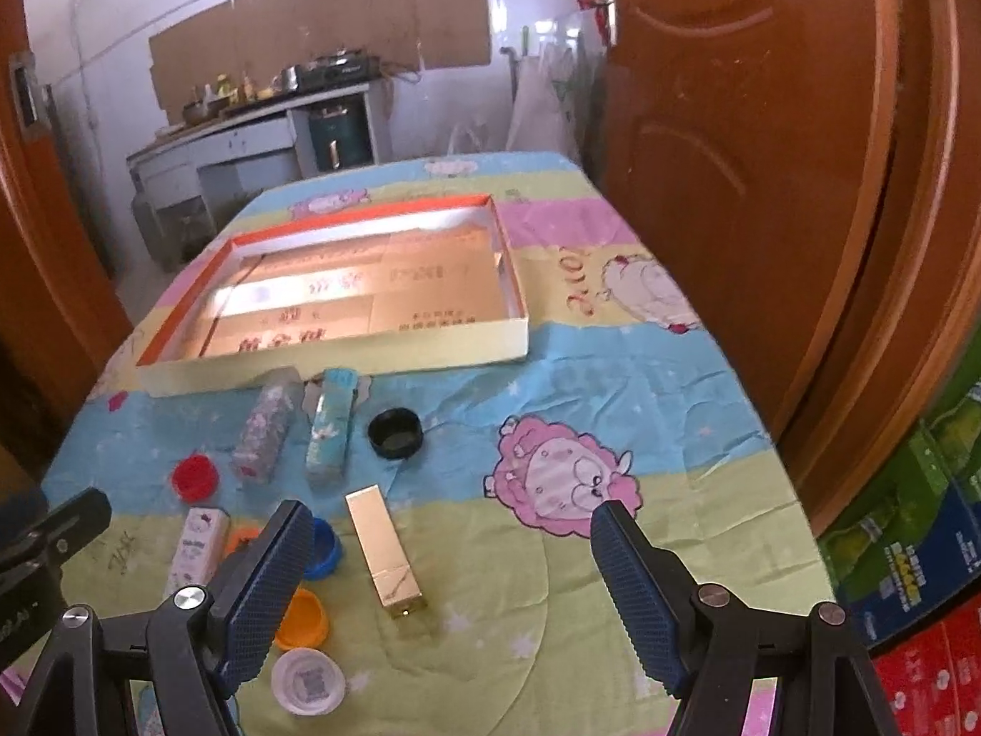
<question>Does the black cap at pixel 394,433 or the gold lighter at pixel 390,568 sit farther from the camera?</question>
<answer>the black cap</answer>
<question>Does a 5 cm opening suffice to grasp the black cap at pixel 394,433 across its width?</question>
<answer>yes</answer>
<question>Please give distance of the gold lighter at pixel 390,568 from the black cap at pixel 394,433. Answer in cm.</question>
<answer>~8.9 cm</answer>
